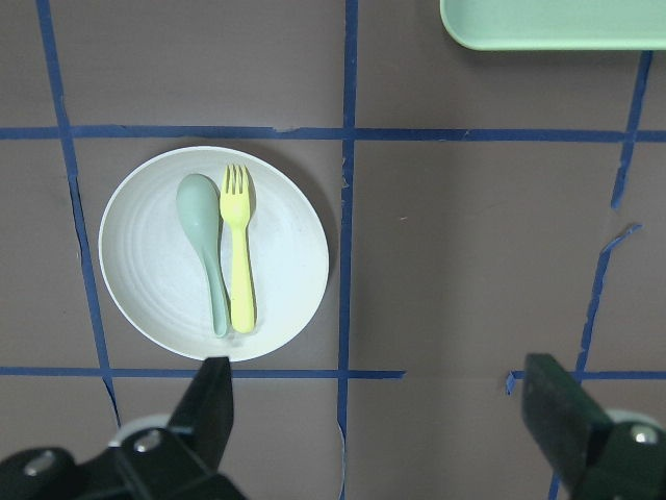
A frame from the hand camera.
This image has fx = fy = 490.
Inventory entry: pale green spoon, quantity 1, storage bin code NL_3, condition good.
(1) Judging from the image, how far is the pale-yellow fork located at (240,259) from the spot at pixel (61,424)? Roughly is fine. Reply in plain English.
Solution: As the crow flies, the pale-yellow fork located at (240,259) to the spot at pixel (61,424) is 28 cm.
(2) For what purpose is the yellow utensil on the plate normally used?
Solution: It is normally used for spearing and lifting food to the mouth.
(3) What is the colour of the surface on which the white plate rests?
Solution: The plate rests on a flat, brownish-grey surface.
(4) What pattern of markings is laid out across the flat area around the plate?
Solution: A grid of blue tape lines
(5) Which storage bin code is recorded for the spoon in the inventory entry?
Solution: NL_3
